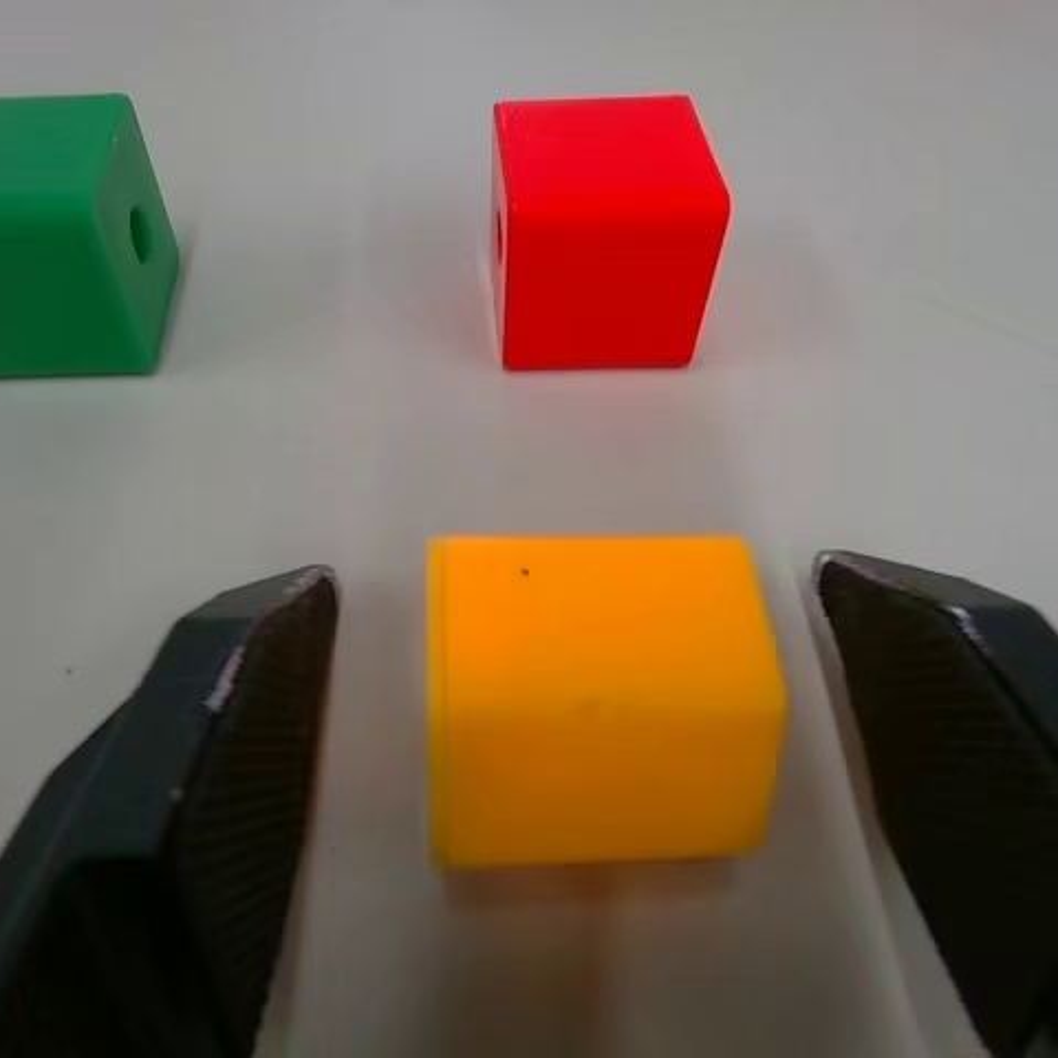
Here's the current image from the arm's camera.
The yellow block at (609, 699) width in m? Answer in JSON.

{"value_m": 0.032}

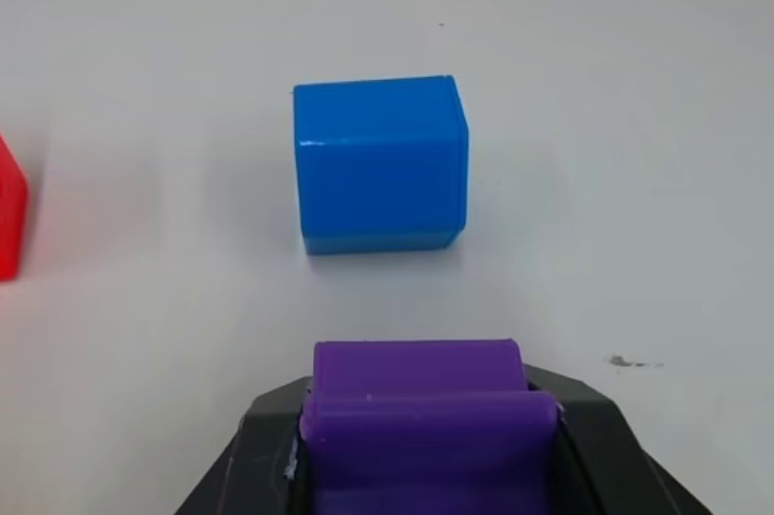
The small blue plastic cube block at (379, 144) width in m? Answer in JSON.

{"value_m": 0.031}

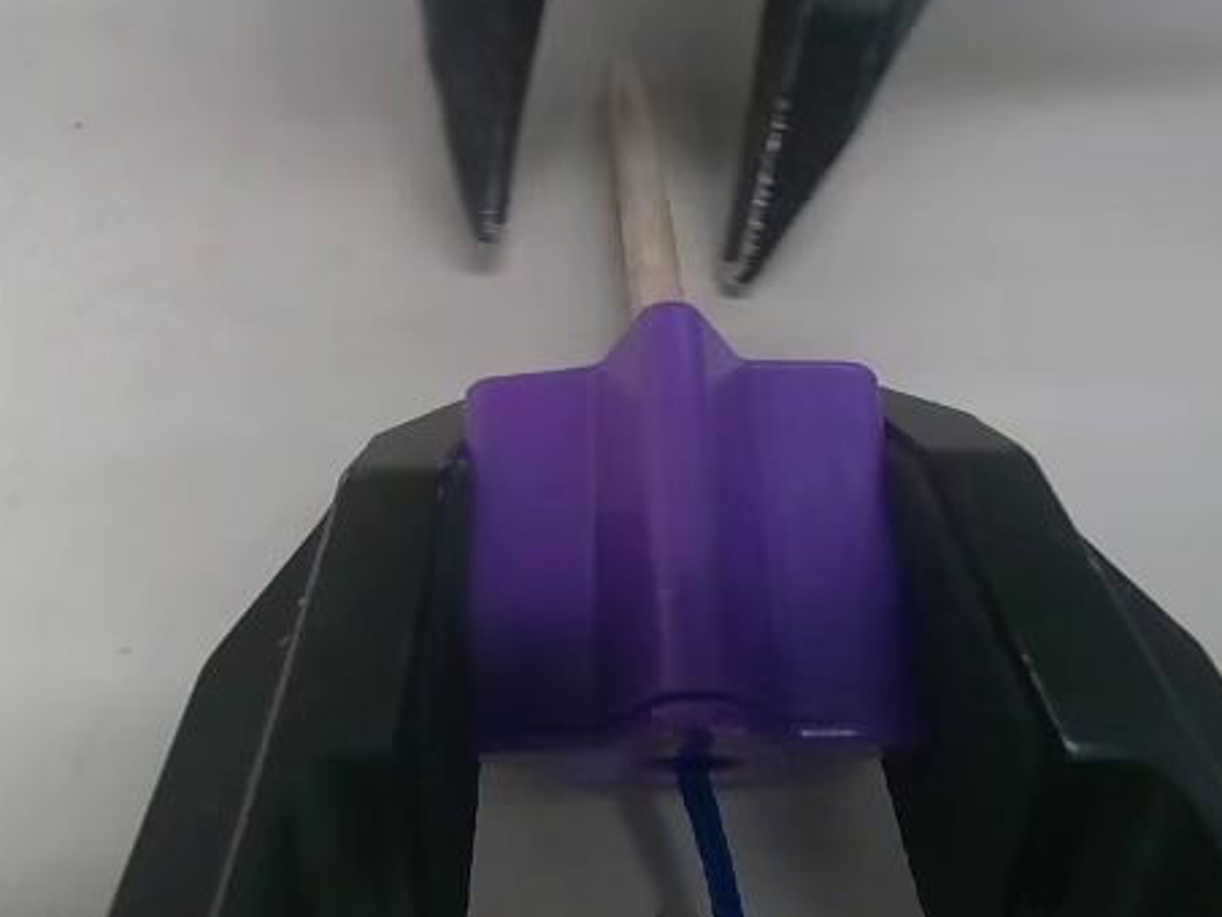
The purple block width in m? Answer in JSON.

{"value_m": 0.030}

